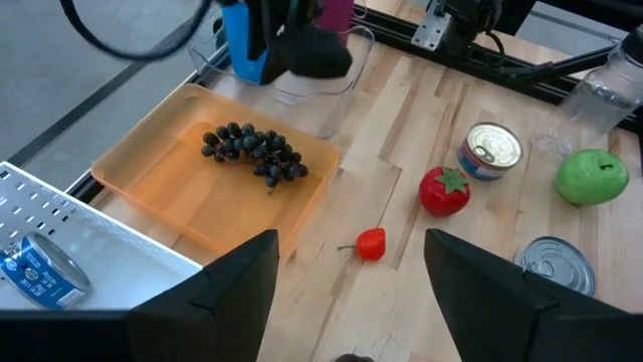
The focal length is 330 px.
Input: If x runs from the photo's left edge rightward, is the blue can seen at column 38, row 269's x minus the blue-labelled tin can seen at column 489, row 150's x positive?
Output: No.
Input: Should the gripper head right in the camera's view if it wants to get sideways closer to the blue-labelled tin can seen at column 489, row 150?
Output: Yes.
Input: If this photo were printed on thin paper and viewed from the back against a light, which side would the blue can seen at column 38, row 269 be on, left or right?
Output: Right.
